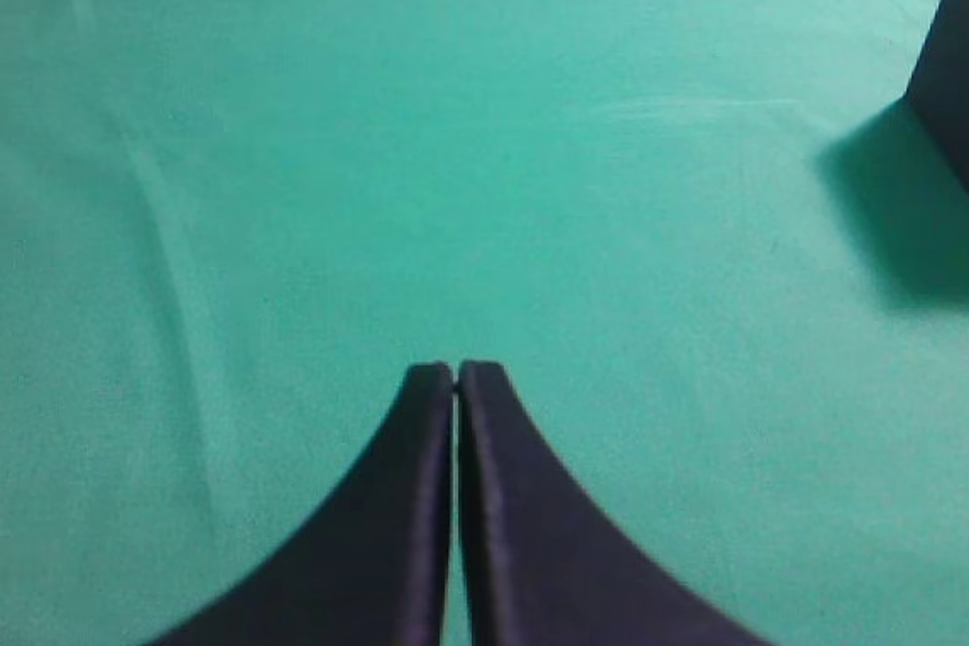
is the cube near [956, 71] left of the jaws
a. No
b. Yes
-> a
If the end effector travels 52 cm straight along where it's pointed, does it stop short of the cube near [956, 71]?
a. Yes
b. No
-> b
